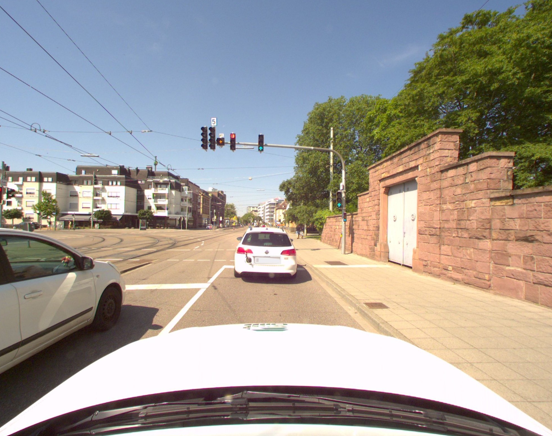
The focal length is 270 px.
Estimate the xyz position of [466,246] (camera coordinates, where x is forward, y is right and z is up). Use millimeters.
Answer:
(6390, 4274, -632)

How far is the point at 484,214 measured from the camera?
5948 mm

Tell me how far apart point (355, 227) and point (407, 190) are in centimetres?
473

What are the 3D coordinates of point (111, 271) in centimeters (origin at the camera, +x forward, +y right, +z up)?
(399, -252, -80)

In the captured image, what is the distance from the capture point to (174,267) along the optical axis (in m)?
9.25

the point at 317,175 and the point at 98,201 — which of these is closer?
the point at 317,175

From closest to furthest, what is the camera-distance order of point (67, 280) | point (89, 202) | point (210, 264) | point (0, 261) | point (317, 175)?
point (0, 261)
point (67, 280)
point (210, 264)
point (317, 175)
point (89, 202)

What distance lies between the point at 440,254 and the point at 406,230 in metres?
2.30

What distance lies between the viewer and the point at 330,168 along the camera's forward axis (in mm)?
23976

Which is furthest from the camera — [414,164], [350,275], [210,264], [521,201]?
[210,264]

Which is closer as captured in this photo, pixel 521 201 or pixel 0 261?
pixel 0 261

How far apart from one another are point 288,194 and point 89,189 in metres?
56.2

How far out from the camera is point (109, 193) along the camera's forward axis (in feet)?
204

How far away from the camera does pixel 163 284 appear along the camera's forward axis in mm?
6617

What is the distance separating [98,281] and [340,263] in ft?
27.8

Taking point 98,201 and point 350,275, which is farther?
point 98,201

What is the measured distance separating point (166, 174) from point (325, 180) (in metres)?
57.9

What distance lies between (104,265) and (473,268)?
23.6 ft

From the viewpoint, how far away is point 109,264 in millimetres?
4036

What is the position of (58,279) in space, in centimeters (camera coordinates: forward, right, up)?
(288, -242, -67)

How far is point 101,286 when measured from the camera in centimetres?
359

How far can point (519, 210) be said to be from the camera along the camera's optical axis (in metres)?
5.19

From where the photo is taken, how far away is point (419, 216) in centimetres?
821
